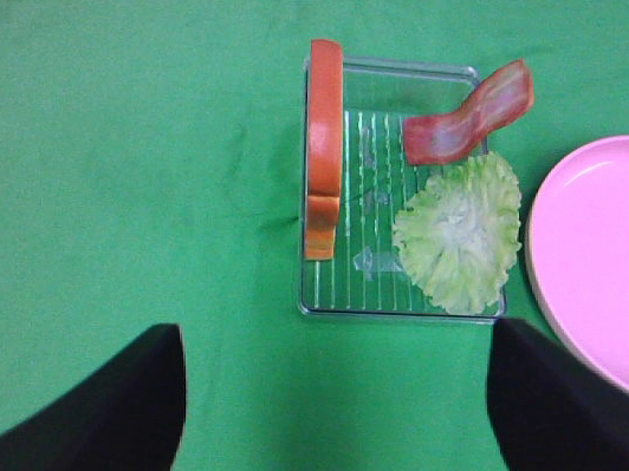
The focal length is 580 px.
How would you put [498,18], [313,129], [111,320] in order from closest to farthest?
1. [313,129]
2. [111,320]
3. [498,18]

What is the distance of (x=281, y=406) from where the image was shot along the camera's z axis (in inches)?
15.10

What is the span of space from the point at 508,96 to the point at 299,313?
207 mm

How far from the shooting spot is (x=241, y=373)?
38.7 cm

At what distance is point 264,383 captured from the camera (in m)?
0.387

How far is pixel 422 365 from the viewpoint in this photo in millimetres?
403

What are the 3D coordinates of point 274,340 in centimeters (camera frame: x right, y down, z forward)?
(-2.6, 7.0, 39.6)

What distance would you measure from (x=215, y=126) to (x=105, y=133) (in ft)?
0.258

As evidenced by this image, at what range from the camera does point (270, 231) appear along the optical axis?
421 millimetres

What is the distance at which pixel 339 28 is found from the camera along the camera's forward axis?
49.2 cm

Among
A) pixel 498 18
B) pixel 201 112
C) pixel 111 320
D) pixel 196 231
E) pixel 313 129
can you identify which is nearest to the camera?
pixel 313 129

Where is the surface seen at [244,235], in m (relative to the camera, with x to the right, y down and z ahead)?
(-0.050, 0.000, 0.418)

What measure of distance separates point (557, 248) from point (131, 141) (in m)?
0.326

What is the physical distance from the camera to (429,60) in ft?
1.615

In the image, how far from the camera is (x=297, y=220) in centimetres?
42.7

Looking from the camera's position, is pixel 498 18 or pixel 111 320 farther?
pixel 498 18

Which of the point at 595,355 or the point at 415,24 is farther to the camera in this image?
the point at 415,24

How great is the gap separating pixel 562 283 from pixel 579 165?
9.7 centimetres

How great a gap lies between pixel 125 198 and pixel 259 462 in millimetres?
198

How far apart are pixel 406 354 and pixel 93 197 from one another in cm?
24.2

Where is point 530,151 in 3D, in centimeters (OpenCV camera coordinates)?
(17.8, -6.9, 47.4)

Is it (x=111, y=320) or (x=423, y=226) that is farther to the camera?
(x=423, y=226)

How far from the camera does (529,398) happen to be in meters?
0.101
